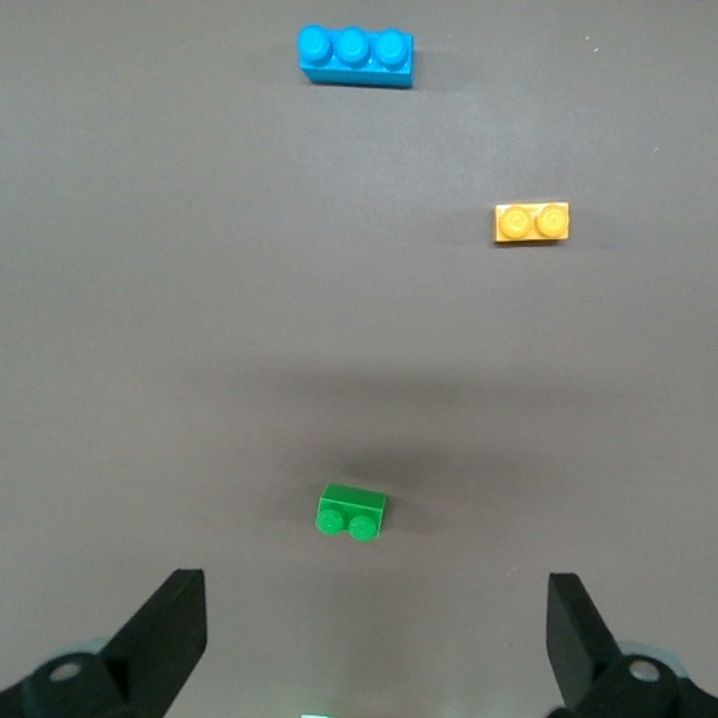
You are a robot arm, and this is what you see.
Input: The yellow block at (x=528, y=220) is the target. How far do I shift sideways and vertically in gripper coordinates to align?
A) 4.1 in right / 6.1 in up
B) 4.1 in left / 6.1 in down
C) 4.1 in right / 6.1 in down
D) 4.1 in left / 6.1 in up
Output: A) 4.1 in right / 6.1 in up
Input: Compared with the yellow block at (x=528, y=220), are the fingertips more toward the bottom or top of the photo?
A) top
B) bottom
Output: B) bottom
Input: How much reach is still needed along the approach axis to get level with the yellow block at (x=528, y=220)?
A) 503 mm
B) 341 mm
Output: B) 341 mm
